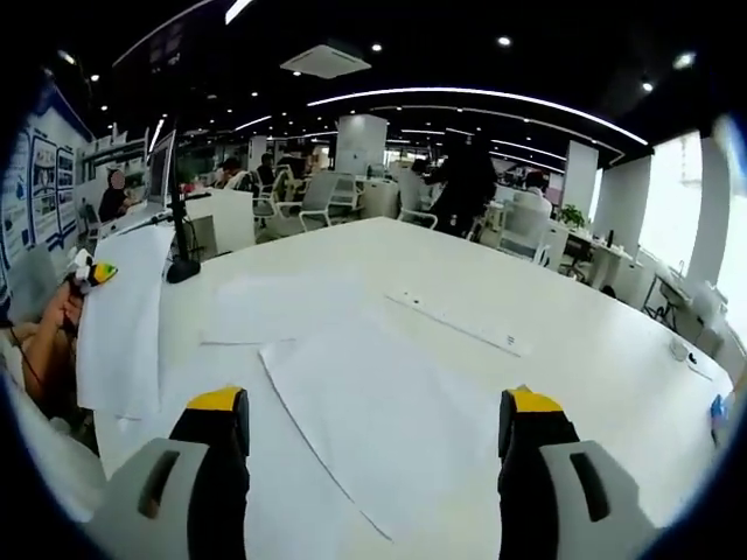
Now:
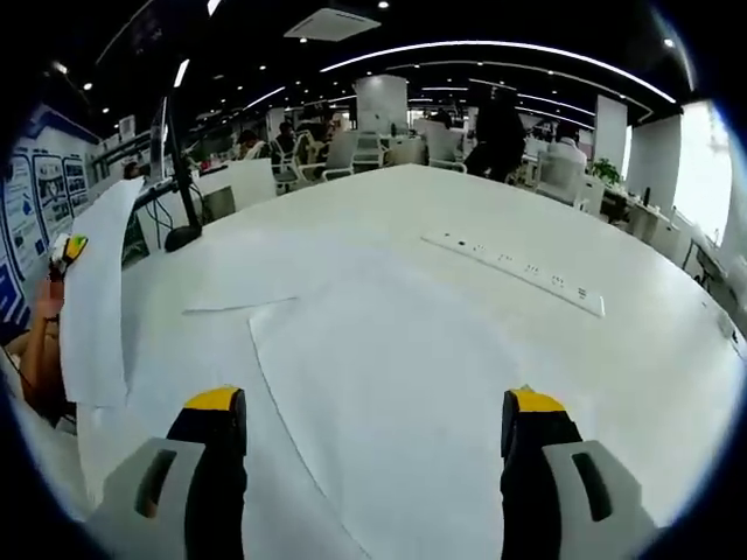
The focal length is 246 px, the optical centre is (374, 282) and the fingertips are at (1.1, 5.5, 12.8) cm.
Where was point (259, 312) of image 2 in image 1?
[265, 348]
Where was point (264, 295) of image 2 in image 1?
[265, 335]
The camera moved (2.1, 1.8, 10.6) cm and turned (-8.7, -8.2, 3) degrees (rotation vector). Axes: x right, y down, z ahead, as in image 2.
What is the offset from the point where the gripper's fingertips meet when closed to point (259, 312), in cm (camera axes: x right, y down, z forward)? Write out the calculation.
In image 1: (265, 348)
Lens distortion: small
Corrected for the turn = (265, 348) rotated by (8.7, 8.2, -3) degrees = (310, 311)
Parallax in x = 310 - 259 = 51 px
Pixels from centre = 310 - 374 = -64 px
Depth = (focal length * move right - pixels from centre * move ahead) / parallax = (246 * 2.1 - (-64) * 10.6) / 51 = (516.6 - (-678.4)) / 51 = 1195 / 51 = 23.4 cm
Right of the camera: about -11.8 cm
Down from the camera: about 3.0 cm
Offset = (right, down, depth) - fingertips = (-11.8, 3.0, 23.4) - (1.1, 5.5, 12.8) = (-12.9, -2.5, 10.6) cm
If I closed now, would that point be between the fingertips? no
